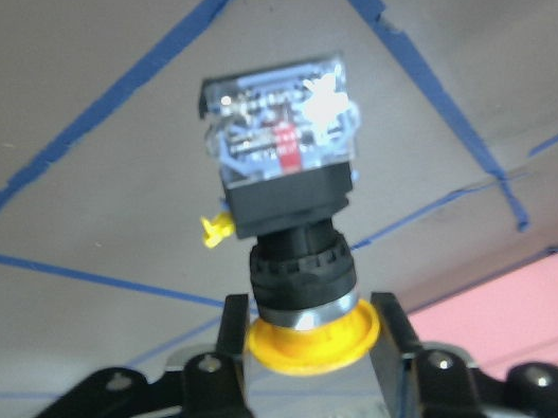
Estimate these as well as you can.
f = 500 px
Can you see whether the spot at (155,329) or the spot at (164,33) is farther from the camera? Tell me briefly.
The spot at (155,329) is deeper.
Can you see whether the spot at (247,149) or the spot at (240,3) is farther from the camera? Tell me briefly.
The spot at (240,3) is deeper.
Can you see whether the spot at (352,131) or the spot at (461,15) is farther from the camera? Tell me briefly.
The spot at (461,15) is deeper.
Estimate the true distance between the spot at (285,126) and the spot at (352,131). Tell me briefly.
The distance is about 16 millimetres.
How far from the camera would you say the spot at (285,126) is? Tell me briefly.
It's roughly 111 millimetres from the lens.
